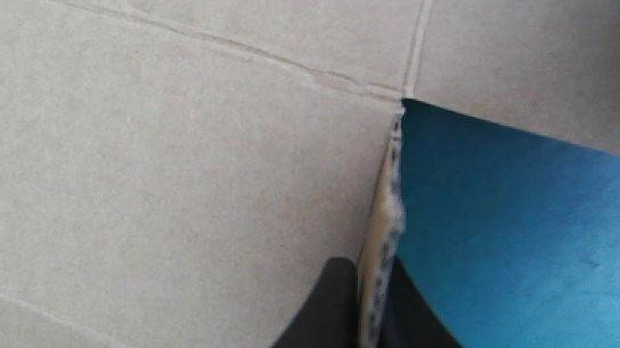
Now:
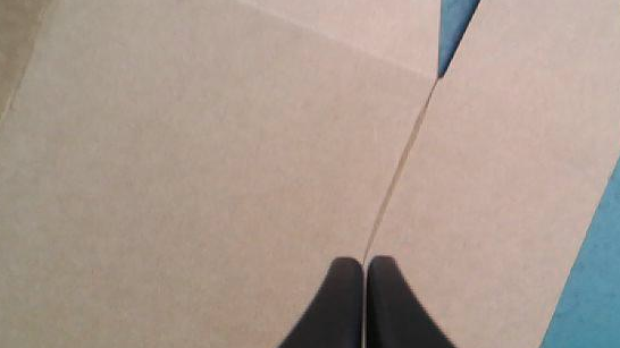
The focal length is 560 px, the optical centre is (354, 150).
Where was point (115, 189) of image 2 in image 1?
[235, 165]
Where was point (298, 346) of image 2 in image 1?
on the gripper
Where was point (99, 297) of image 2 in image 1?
[191, 304]
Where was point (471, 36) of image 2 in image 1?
out of view
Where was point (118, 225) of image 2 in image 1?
[231, 216]
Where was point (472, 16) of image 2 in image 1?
out of view
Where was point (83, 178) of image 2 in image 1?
[196, 138]
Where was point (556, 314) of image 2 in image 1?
out of view
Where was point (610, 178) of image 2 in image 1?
out of view
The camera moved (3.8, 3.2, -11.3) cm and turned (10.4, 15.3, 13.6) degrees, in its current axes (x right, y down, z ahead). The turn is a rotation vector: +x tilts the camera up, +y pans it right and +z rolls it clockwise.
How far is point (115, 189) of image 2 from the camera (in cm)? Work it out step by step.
In image 1: (235, 165)
Lens distortion: small
With the camera's turn undone = (235, 165) rotated by (-10.4, -15.3, -13.6) degrees = (81, 326)
Parallax in y = 326 - 189 = 137 px
Pixels from centre = 326 - 150 = 176 px
Depth = (focal length × move down - pixels from centre × move ahead) / parallax = (560 × 3.2 - 176 × (-11.3)) / 137 = (1792 - (-1988.8)) / 137 = 3780.8 / 137 = 27.6 cm
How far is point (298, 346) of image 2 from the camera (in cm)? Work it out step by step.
In image 1: it moves with the camera, so can't triangulate
Depth by eye ≈ 8.4 cm
